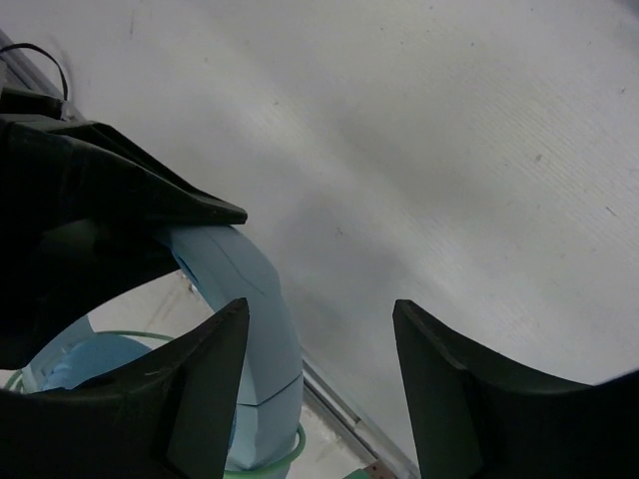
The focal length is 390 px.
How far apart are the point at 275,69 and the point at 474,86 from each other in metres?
0.169

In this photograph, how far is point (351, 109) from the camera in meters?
0.327

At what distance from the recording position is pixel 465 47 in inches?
11.35

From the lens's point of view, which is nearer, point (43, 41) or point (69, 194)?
point (69, 194)

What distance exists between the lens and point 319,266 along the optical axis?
367mm

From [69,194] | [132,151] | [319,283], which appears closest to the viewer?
[69,194]

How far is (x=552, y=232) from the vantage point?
29.2 cm

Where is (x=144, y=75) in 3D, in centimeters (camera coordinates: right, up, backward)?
(-18.3, 17.0, -39.5)

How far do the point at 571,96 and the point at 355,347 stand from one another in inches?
10.48

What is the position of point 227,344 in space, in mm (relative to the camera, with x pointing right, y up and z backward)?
(-29, -30, -116)

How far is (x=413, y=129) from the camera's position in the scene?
0.313m

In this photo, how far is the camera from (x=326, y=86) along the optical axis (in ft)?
1.086

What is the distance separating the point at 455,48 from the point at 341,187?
13.8cm

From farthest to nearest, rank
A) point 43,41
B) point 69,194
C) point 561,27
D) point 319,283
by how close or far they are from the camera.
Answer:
point 43,41, point 319,283, point 561,27, point 69,194

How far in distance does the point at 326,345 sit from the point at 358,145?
0.191 m

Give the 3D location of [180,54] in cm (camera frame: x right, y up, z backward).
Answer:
(-13.9, 18.2, -37.6)

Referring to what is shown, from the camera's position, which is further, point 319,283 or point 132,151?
point 319,283

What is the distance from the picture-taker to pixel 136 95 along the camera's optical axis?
1.326ft

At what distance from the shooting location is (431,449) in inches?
3.93

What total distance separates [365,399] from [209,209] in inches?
11.01

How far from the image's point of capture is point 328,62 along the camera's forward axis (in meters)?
0.327

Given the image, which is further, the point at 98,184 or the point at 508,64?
the point at 508,64

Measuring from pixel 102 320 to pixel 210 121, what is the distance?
0.954ft
